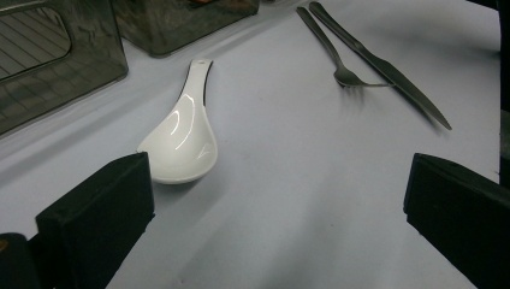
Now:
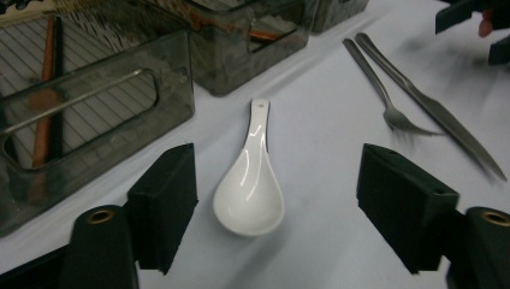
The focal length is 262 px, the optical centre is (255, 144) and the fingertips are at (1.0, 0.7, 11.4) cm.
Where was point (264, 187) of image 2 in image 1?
[197, 137]
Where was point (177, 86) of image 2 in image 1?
[98, 36]
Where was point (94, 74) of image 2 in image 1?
out of view
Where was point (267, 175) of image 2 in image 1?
[202, 125]
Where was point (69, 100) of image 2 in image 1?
out of view
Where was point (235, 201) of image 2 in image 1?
[162, 153]
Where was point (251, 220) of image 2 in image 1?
[179, 168]
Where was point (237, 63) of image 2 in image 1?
[176, 21]
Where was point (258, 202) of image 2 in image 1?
[188, 151]
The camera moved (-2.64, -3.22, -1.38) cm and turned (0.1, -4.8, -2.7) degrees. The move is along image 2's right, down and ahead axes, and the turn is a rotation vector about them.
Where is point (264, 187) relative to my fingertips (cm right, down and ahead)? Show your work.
In image 1: (197, 137)
Lens distortion: small
With the camera's turn undone = (197, 137) rotated by (-0.1, 4.8, 2.7) degrees = (220, 135)
Parallax in y = 135 - 187 = -52 px
Pixels from centre = 135 - 144 = -9 px
Depth = (focal length * move down - pixels from centre * move ahead) / parallax = (262 * (-3.22) - (-9) * (-1.38)) / (-52) = (-843.64 - 12.42) / (-52) = -856.06 / (-52) = 16.5 cm
Right of the camera = (x - centre x) * depth / focal length = (264 - 255) * 16.5 / 262 = 0.6 cm
Down from the camera = (y - centre y) * depth / focal length = (187 - 144) * 16.5 / 262 = 2.7 cm
From the fingertips = (right, down, depth) - fingertips = (0.6, 2.7, 16.5) - (1.0, 0.7, 11.4) = (-0.4, 2.0, 5.1) cm
If I closed now, would that point be between the fingertips? no
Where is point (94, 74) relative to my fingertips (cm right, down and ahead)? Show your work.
In image 1: out of view, so can't triangulate
Estimated depth ≈ 13.1 cm
Right of the camera = (x - centre x) * depth / focal length = (94 - 255) * 13.1 / 262 = -8.0 cm
Down from the camera = (y - centre y) * depth / focal length = (74 - 144) * 13.1 / 262 = -3.5 cm
From the fingertips = (right, down, depth) - fingertips = (-8.0, -3.5, 13.1) - (1.0, 0.7, 11.4) = (-9.0, -4.2, 1.7) cm
If I closed now, would that point be between the fingertips? no
